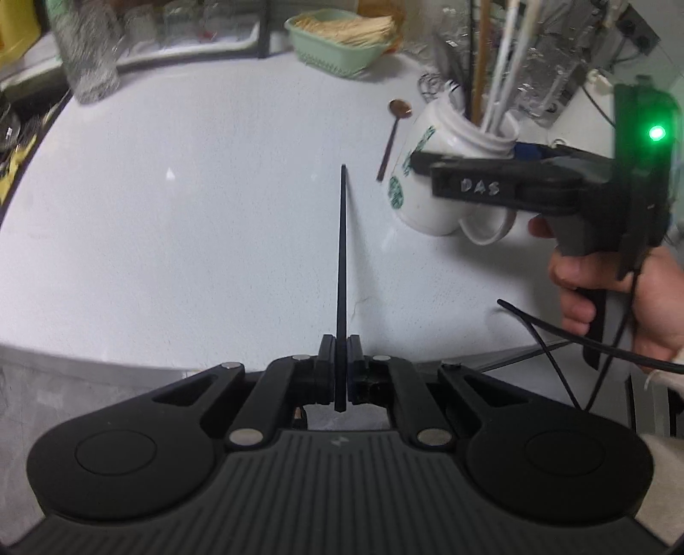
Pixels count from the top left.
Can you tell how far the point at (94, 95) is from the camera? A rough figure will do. 30 cm
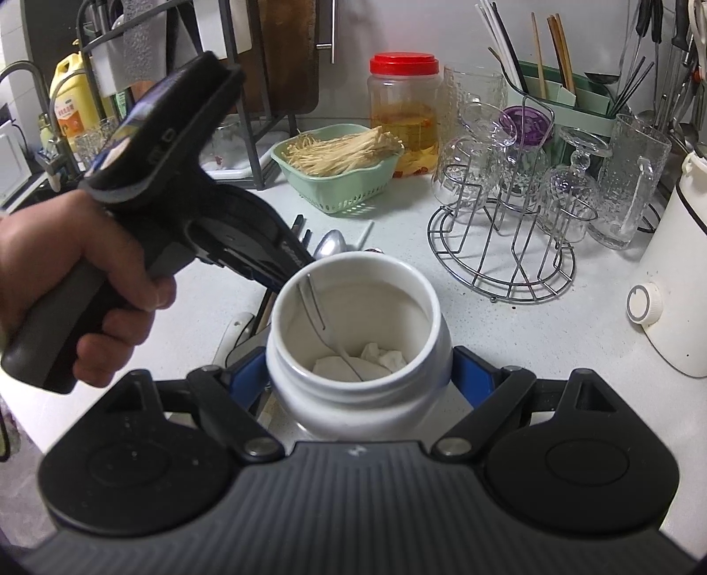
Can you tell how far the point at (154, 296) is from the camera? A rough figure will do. 14 cm
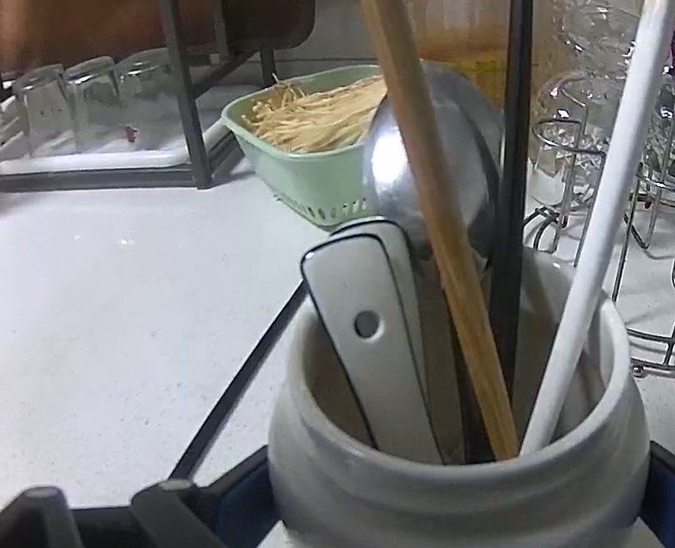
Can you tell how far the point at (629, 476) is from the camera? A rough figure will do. 9 cm
